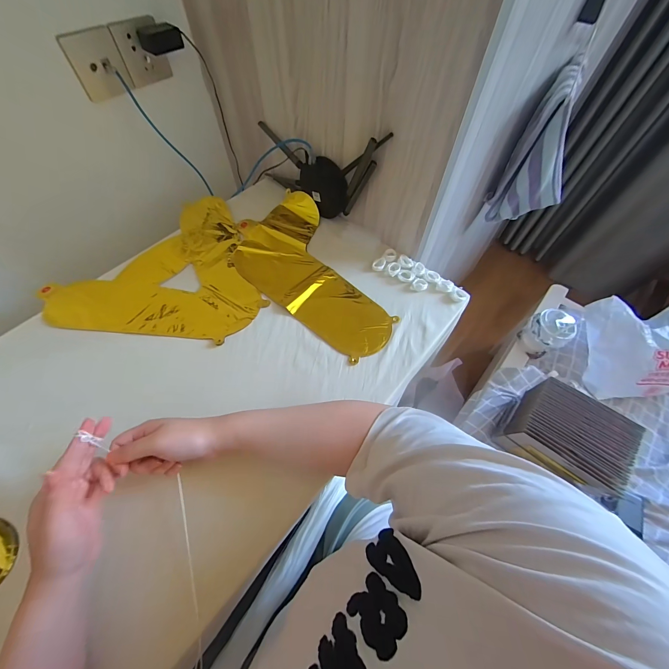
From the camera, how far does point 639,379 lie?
2.512ft

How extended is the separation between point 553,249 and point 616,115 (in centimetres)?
56.8

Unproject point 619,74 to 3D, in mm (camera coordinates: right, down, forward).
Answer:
(1003, -914, 1048)

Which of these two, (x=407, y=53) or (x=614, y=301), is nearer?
(x=407, y=53)

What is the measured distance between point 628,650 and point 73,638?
1.429 feet

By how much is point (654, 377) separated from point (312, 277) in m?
0.90

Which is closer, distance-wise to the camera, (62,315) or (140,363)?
(140,363)

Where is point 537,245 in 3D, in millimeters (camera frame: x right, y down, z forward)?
(1075, -470, 1581)

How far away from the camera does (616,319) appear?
75.9cm

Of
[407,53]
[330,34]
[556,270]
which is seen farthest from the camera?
[556,270]

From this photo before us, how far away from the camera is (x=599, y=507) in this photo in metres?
0.18

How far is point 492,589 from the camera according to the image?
5.90 inches

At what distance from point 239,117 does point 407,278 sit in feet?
1.79

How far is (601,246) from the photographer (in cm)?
136.3

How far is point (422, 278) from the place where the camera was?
576 mm

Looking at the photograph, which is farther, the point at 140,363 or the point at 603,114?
the point at 603,114

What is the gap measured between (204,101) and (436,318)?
73.1 cm

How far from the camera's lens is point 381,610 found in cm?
19.7

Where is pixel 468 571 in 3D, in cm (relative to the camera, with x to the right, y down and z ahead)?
(7.4, 13.1, 16.5)

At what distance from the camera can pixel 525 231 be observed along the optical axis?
1.59m

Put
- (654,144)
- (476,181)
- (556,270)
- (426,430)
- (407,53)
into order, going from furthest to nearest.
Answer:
(556,270)
(654,144)
(476,181)
(407,53)
(426,430)

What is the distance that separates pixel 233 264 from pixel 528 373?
2.656 ft

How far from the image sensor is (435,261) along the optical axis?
0.80m
